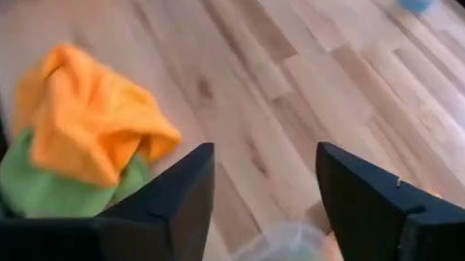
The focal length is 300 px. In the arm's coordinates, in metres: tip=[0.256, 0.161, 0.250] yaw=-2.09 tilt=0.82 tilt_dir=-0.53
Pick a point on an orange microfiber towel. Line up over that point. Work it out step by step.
Orange microfiber towel: at (93, 116)
Spot straight below the gripper: (247, 222)
Offset right in the picture ≈ -0.161 m
Offset up in the picture ≈ 0.091 m
Picture right, in the arm's axes = (cos(yaw), sin(yaw)) = (cos(-2.09), sin(-2.09)) = (-0.496, -0.868)
Picture up, in the arm's axes = (-sin(yaw), cos(yaw)) = (0.868, -0.496)
Move = offset right × picture right + offset up × picture up = -0.161 × (-0.496, -0.868) + 0.091 × (0.868, -0.496) = (0.159, 0.095) m
Goal = tip + move = (0.256, 0.161) + (0.159, 0.095) = (0.415, 0.256) m
Length of the move = √(0.159² + 0.095²) = 0.185 m
Lined up before moving (within 0.02 m)? 0.185 ≥ 0.02, so no
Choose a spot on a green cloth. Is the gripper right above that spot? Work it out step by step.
Green cloth: at (41, 195)
Spot straight below the gripper: (247, 222)
Offset right in the picture ≈ -0.212 m
Offset up in the picture ≈ 0.018 m
Picture right, in the arm's axes = (cos(yaw), sin(yaw)) = (cos(-2.09), sin(-2.09)) = (-0.496, -0.868)
Picture up, in the arm's axes = (-sin(yaw), cos(yaw)) = (0.868, -0.496)
Move = offset right × picture right + offset up × picture up = -0.212 × (-0.496, -0.868) + 0.018 × (0.868, -0.496) = (0.121, 0.175) m
Goal = tip + move = (0.256, 0.161) + (0.121, 0.175) = (0.377, 0.336) m
Length of the move = √(0.121² + 0.175²) = 0.213 m
Lined up (within 0.02 m)? 0.213 ≥ 0.02, so no
